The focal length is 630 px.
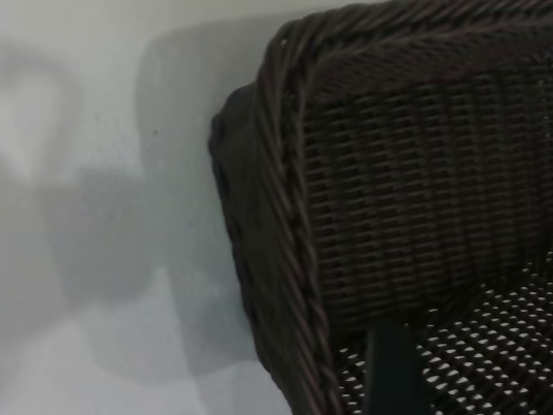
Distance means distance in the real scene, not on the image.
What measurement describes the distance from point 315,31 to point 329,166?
4.89 inches

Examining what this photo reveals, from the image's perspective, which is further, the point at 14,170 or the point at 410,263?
the point at 410,263

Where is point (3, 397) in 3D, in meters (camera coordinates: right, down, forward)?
(-0.113, 0.079, 0.263)

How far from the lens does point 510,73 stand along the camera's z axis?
0.38 m

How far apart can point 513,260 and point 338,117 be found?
15.2 centimetres

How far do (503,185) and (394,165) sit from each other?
0.08 metres

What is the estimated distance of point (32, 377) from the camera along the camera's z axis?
26.8 cm

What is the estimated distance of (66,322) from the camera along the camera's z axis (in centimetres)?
27.3

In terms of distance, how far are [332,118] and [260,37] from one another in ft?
0.18

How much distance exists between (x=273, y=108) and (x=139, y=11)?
111 millimetres

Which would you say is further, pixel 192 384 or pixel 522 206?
pixel 522 206

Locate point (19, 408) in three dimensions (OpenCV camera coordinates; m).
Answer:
(-0.108, 0.084, 0.266)

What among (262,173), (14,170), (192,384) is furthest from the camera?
(192,384)

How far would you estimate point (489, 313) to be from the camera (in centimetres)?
35.6

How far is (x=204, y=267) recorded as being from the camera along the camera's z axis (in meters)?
0.30

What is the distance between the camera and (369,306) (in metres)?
0.34

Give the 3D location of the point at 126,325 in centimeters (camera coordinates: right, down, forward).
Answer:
(-6.8, 5.4, 28.6)

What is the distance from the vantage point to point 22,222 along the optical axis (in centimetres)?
26.2

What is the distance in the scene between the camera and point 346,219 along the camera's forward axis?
33.5 centimetres

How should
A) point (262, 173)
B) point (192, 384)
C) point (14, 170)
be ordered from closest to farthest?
point (262, 173) → point (14, 170) → point (192, 384)

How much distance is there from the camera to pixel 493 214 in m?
0.38

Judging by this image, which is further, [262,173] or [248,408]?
[248,408]

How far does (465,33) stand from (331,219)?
11.8 cm
